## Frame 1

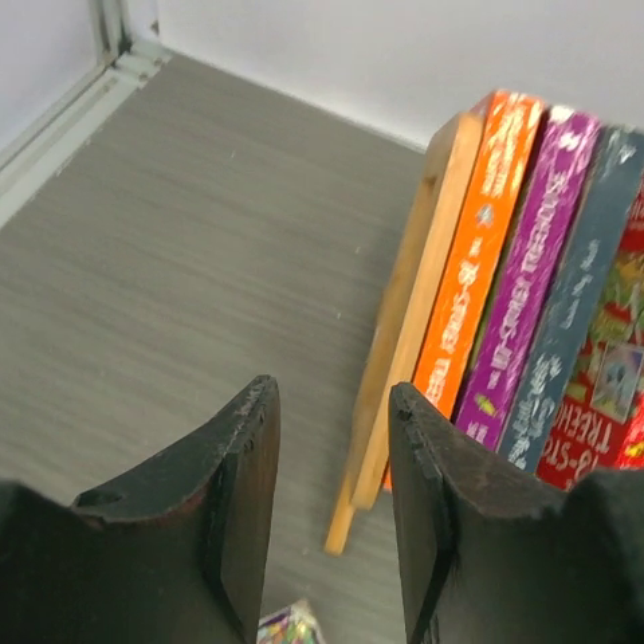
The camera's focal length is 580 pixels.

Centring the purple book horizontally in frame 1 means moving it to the left.
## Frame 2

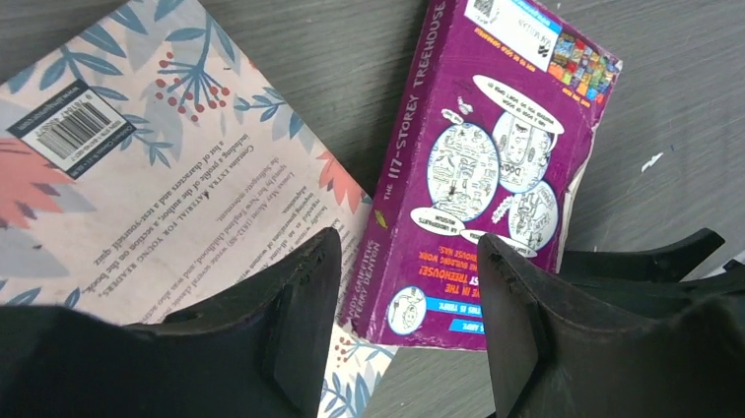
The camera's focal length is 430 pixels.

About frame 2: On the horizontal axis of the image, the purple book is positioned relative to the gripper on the right.
